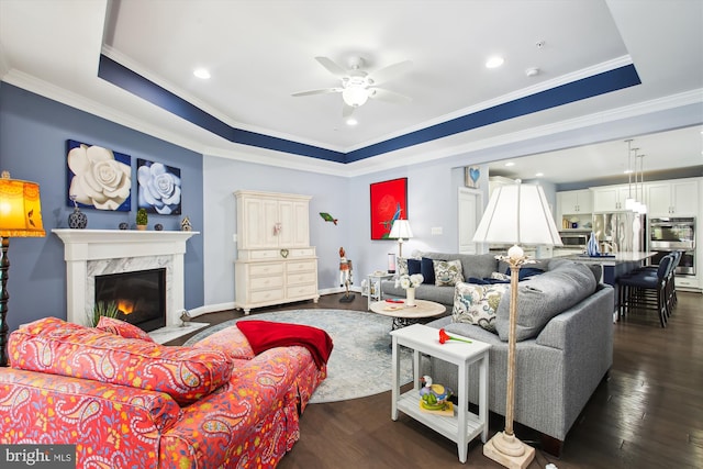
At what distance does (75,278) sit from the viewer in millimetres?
3170

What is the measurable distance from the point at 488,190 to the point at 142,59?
5.33 m

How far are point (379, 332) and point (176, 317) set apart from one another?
2687 millimetres

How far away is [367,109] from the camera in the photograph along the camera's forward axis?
4387mm

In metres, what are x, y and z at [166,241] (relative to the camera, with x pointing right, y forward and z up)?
(-2.39, 4.18, -0.09)

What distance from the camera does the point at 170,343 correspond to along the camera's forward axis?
3619mm

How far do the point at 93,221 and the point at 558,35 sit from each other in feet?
15.7

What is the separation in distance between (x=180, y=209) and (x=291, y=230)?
1.77 metres

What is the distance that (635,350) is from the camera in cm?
334

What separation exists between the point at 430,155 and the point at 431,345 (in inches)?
162

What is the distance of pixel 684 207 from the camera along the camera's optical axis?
22.3 feet

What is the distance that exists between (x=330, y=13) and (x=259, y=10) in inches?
20.7

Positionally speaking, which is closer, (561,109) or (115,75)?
(115,75)

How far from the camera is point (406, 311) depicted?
122 inches

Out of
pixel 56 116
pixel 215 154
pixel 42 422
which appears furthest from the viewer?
pixel 215 154

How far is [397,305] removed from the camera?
3.26 metres

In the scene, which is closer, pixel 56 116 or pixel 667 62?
pixel 667 62

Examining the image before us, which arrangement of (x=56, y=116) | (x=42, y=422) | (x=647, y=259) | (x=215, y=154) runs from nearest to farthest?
(x=42, y=422) → (x=56, y=116) → (x=215, y=154) → (x=647, y=259)

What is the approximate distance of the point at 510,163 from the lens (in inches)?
250

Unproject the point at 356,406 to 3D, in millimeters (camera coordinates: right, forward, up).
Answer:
(35, 2309, -1230)

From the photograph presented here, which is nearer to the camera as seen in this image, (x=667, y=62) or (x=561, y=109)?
(x=667, y=62)

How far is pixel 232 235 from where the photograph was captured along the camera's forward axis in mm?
5223

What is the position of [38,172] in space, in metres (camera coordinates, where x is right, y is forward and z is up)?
(-2.85, 2.96, 0.56)
